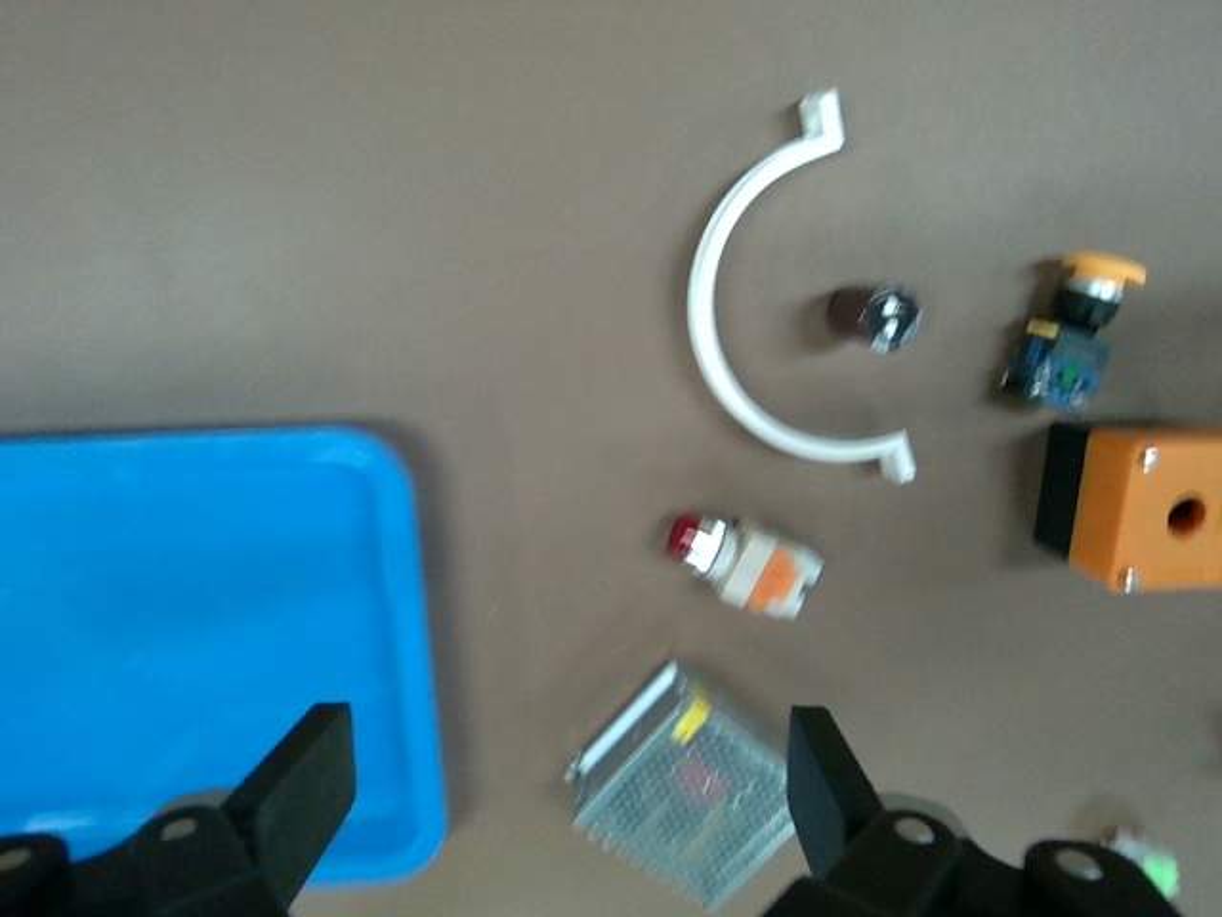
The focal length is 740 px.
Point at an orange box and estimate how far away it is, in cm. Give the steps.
Pixel: (1131, 495)
Endpoints: (1128, 426), (1128, 591)
Size in pixels = 591 - 426 = 165 px
Real size ≈ 8.5 cm
Depth = focal length · real size / size in pixels = 740 · 8.5 / 165 = 38.1 cm
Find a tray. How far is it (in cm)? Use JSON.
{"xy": [205, 583], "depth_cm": 39.6}
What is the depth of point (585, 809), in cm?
41.6
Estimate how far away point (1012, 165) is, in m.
0.380
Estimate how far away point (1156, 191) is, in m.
0.389
